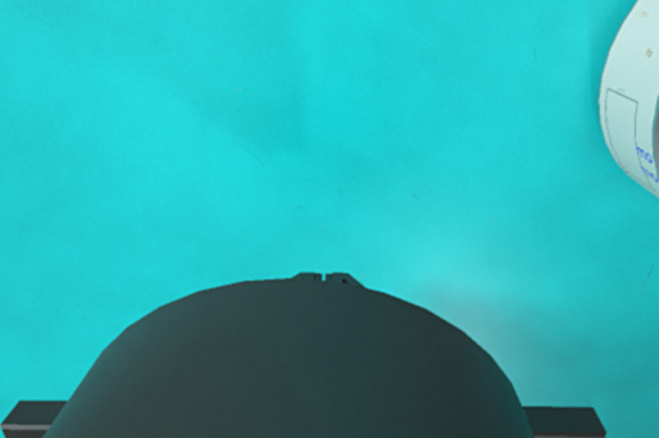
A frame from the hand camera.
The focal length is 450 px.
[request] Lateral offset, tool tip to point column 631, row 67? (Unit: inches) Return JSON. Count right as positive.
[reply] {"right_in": 3.3}
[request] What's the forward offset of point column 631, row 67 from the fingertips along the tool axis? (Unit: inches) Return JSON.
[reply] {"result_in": 0.5}
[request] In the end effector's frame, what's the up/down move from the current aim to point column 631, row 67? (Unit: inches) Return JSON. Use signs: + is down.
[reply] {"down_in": -2.3}
